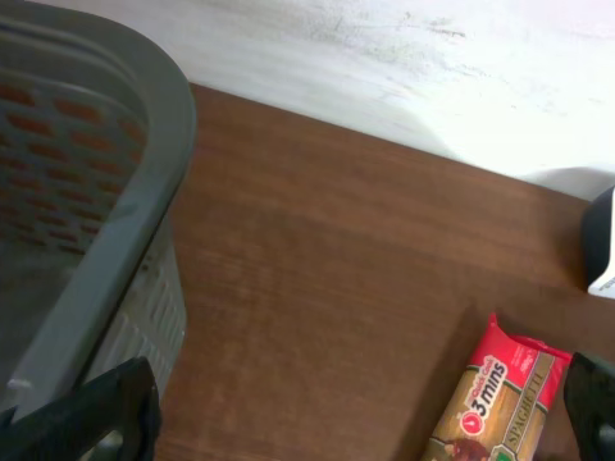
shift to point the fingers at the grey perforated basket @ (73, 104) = left 0.16 meters; up 0.04 meters
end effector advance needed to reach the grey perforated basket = 0.16 meters
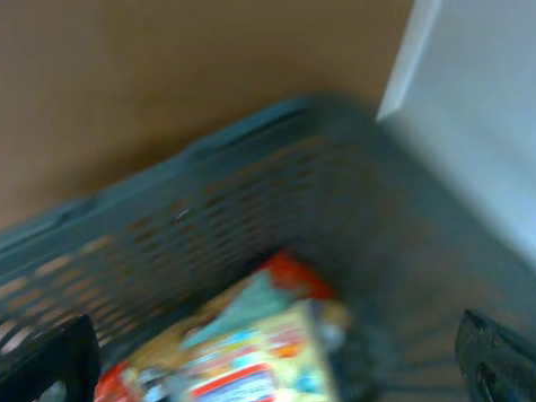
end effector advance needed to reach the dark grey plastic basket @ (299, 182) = 0.29 meters
